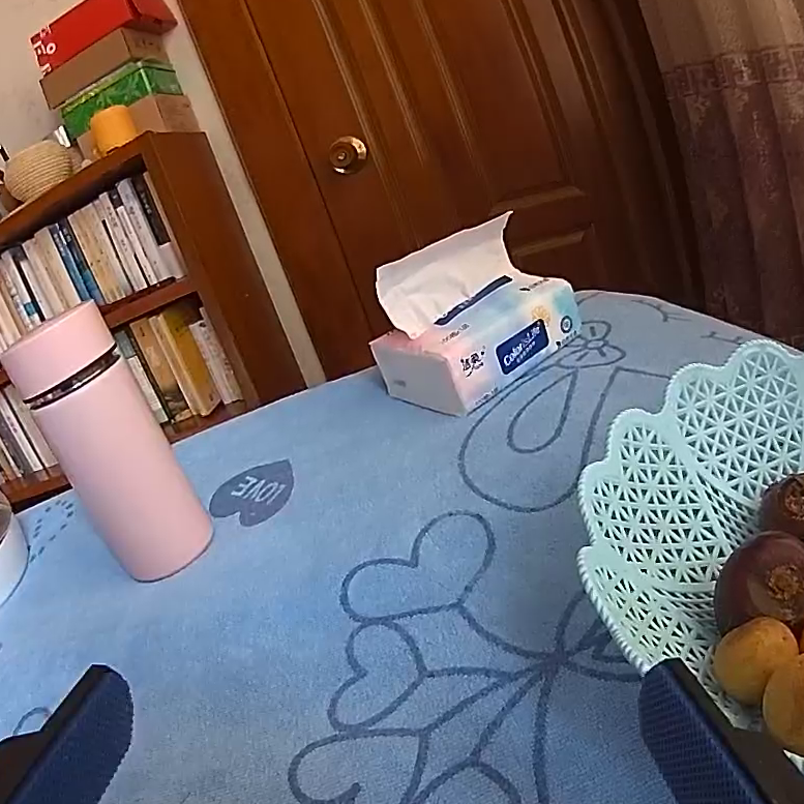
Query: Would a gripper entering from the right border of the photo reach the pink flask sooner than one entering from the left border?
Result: no
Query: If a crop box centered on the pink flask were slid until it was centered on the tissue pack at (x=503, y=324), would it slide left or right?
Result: right
